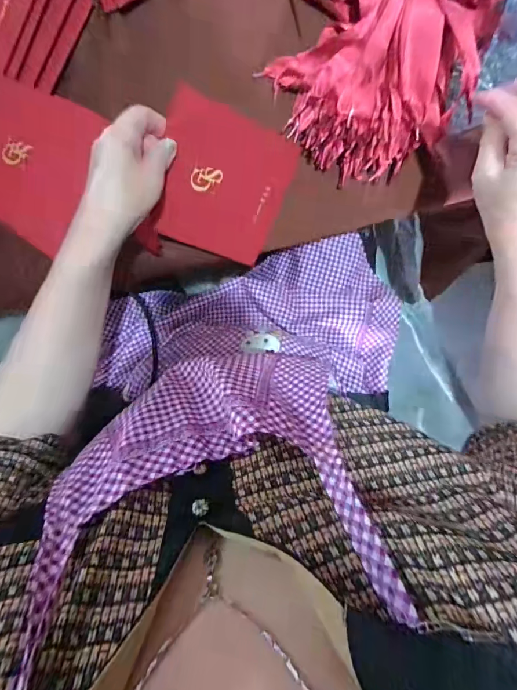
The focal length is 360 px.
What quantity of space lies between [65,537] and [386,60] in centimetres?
46.3

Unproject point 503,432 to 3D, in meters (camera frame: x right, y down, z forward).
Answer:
(0.215, 0.071, 0.337)

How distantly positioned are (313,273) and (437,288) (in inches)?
16.85

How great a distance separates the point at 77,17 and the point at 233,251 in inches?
12.29

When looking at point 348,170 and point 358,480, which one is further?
point 348,170

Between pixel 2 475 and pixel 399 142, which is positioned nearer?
pixel 2 475

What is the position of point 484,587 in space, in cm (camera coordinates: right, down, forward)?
(10.2, 10.6, 18.7)

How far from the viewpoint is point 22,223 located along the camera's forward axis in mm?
372

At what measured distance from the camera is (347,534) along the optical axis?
0.207 m

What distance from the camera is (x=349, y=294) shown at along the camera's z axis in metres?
0.468

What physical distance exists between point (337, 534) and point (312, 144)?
341 mm

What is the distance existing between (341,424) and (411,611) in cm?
11.7

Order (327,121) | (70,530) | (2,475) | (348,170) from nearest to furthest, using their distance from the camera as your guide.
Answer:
(70,530) → (2,475) → (327,121) → (348,170)

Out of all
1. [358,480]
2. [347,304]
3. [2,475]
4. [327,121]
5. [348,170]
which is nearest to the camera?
[358,480]

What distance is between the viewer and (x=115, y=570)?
208mm

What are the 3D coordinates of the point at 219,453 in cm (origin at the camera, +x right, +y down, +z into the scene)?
(-2.7, 7.0, 26.5)

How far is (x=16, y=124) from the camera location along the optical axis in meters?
0.339

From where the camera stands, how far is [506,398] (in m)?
0.357

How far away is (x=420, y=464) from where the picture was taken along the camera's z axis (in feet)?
0.845

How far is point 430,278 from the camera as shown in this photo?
0.753 meters

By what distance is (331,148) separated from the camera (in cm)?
35.2

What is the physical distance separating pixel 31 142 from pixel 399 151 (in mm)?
394

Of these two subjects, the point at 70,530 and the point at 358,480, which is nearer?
the point at 70,530
